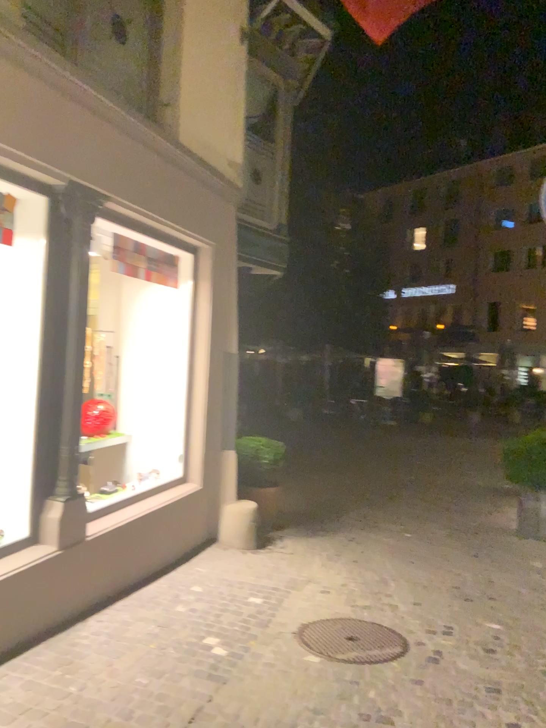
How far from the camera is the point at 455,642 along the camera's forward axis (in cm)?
392

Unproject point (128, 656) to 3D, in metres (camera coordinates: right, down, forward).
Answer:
(-0.82, 1.71, 3.45)

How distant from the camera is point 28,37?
10.6ft

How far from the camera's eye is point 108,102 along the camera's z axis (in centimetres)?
384

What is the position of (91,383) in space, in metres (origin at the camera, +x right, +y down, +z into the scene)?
(-1.18, 0.18, 3.94)

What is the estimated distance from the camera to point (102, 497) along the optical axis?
4320 millimetres

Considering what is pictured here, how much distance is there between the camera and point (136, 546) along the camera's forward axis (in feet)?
14.7

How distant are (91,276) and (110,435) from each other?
3.53 feet

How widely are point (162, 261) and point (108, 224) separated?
35.3 inches

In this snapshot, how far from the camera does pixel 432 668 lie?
3.54m

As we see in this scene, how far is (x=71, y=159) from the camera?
353cm

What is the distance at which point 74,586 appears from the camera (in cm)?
378

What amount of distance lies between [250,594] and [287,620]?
53 cm

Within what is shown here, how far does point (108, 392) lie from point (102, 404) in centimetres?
10

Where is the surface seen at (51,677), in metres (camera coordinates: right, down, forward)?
(-1.15, 1.67, 3.16)

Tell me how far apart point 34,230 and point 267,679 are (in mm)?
3014

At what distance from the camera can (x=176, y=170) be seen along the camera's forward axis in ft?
15.5
